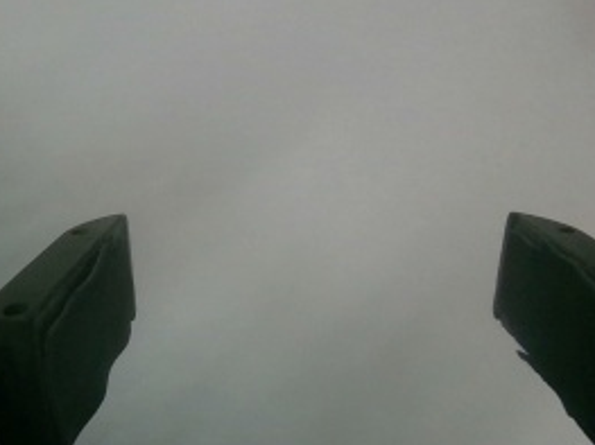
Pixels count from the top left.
What is the distance between the camera and the surface at (437, 236)?
Answer: approximately 23.0cm
Depth reading at the surface at (16, 59)?
Answer: approximately 20.2cm
does the camera sit more than 10cm from the surface at (28, 161)
Answer yes or no.
Answer: yes
Length of the straight line joining the surface at (150, 134) and the surface at (16, 59)?
Answer: approximately 6.6cm
